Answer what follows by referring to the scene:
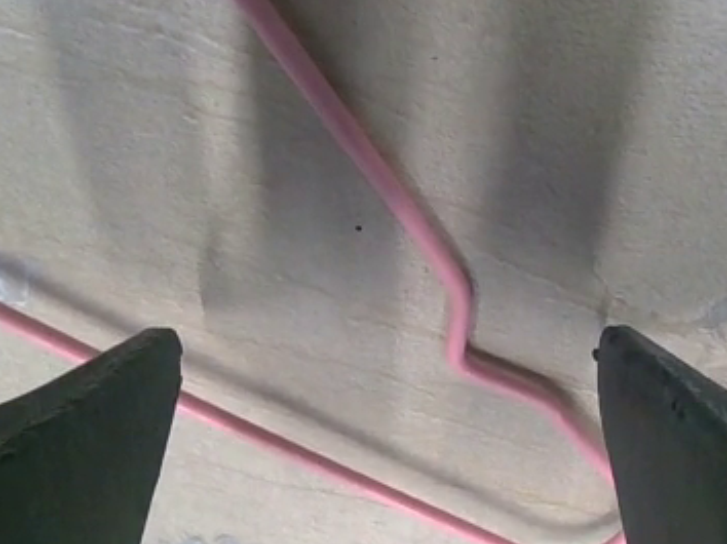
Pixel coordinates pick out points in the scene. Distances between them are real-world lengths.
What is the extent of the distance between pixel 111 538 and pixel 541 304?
0.083 metres

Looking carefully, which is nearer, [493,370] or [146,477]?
[146,477]

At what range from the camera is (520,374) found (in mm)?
167

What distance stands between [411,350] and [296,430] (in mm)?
40

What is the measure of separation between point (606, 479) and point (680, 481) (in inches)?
3.55

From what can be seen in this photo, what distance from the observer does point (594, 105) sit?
122 millimetres

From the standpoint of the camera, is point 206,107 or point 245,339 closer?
point 206,107

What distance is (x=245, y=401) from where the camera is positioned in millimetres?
184

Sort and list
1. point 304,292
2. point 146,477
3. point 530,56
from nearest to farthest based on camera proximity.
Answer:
point 530,56, point 146,477, point 304,292

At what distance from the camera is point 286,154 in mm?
136

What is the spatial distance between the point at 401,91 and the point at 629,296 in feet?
0.197

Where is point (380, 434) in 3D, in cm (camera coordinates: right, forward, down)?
(0.4, 18.7, 3.7)

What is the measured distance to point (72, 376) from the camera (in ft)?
0.397

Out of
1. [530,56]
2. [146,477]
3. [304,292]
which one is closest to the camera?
[530,56]

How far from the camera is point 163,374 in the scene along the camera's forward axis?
5.72 inches

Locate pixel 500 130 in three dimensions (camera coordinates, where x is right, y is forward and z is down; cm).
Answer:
(2.2, 12.7, -2.3)

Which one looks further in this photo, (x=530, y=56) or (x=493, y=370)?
(x=493, y=370)

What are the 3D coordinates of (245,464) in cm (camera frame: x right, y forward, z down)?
(-2.8, 20.2, 4.7)

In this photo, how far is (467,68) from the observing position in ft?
0.396

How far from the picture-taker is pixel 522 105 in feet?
0.405

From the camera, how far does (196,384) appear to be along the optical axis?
182 millimetres

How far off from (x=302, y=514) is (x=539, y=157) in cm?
12.5

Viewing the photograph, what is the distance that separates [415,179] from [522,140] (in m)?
0.020
